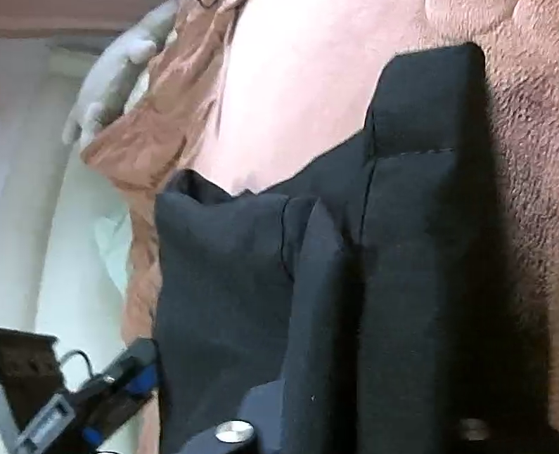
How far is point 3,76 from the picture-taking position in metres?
1.72

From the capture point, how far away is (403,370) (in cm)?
8.2

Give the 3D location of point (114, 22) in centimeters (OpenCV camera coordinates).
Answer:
(-78.0, -91.6, 171.1)

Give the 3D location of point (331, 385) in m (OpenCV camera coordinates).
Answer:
(0.010, 0.033, 0.087)

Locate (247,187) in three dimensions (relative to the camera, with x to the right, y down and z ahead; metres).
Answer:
(-0.026, -0.031, 0.341)

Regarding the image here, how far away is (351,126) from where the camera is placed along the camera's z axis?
18.3 cm

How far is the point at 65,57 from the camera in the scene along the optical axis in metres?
1.83

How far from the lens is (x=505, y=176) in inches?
3.72

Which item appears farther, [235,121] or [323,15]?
[235,121]

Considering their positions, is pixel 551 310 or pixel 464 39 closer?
pixel 551 310

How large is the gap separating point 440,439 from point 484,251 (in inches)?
1.87

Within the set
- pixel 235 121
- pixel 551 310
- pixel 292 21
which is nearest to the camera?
pixel 551 310

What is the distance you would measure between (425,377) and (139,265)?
1.24m

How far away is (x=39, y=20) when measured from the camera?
63.56 inches

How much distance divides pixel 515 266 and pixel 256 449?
73 millimetres

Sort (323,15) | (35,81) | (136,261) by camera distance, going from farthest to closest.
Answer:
(35,81) > (136,261) > (323,15)

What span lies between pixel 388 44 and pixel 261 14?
32.0cm

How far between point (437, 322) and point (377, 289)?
0.051 feet

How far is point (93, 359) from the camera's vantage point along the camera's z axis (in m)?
1.33

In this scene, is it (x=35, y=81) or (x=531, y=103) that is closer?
(x=531, y=103)

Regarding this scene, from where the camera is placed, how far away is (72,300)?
54.79 inches

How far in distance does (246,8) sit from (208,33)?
0.18 m

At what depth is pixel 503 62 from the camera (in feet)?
0.32
